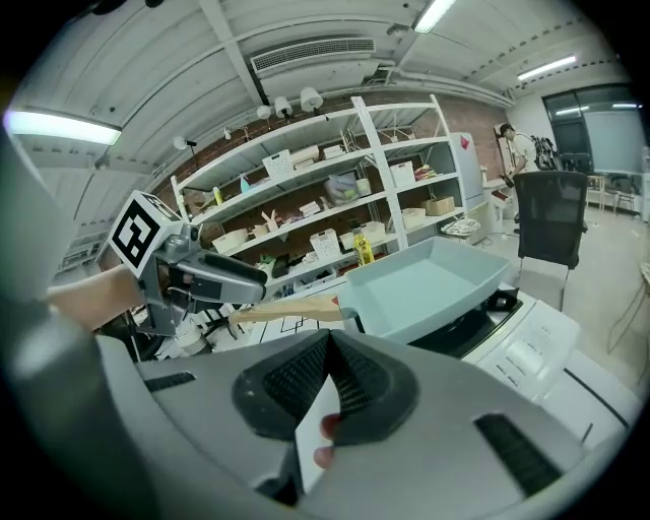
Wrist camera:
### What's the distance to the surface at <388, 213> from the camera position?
Approx. 7 feet.

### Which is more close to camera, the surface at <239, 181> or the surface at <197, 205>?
The surface at <197, 205>.

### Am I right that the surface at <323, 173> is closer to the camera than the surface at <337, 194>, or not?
No.

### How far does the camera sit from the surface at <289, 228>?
Approx. 5 feet.

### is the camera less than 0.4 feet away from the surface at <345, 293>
No.

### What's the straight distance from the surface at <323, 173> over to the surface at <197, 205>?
Approx. 5 feet.

